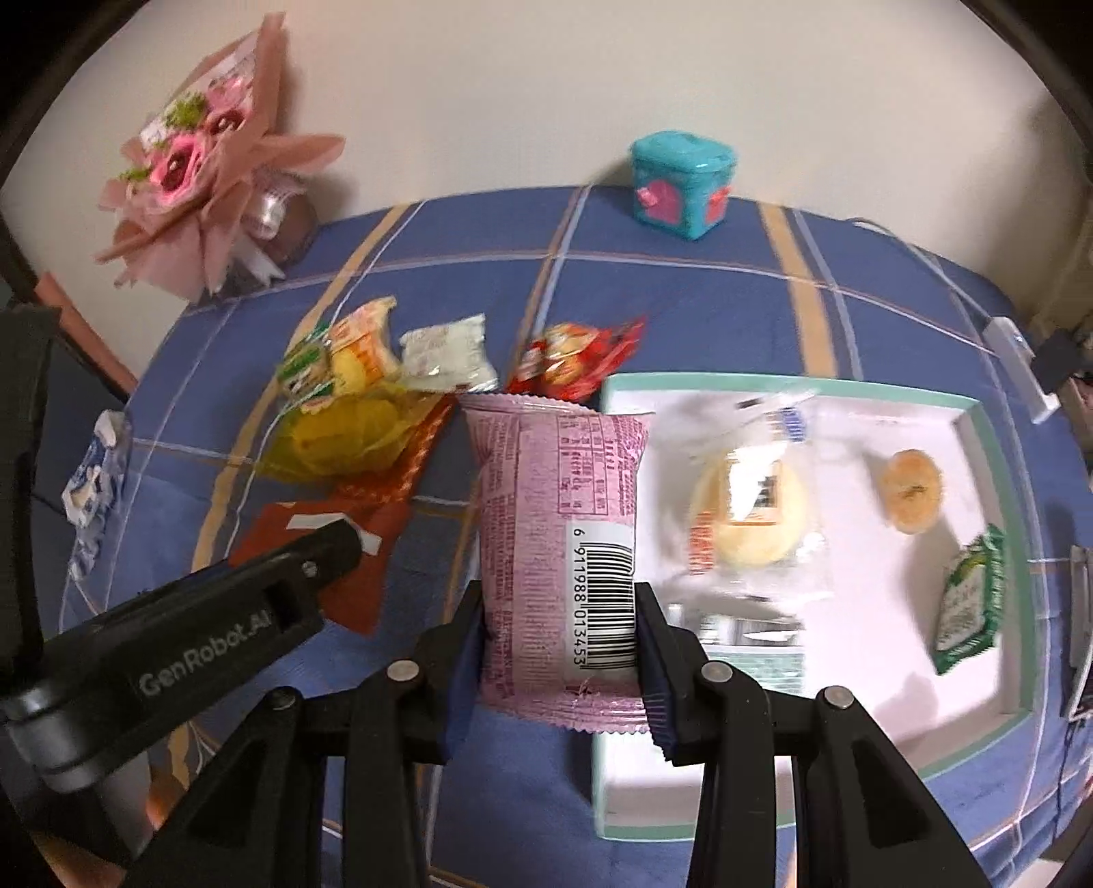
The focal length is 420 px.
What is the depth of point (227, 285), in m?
0.402
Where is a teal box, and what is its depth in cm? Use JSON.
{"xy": [681, 171], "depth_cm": 25.7}
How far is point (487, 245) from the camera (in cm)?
34.0
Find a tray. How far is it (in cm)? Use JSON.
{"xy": [886, 574], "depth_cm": 17.9}
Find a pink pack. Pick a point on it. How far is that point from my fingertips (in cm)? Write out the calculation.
Where the fingertips would meet: at (557, 596), depth ≈ 12.9 cm
Pink pack: at (559, 466), depth ≈ 10.8 cm
Forward = object depth - fingertip depth = 10.8 - 12.9 = -2.1 cm
Right of the fingertips ≈ 0.0 cm
Down from the fingertips ≈ -4.0 cm
Total distance = √(forward² + right² + down²) = √((-2.1)² + 0.0² + (-4.0)²) = 4.5 cm
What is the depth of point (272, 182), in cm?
27.9
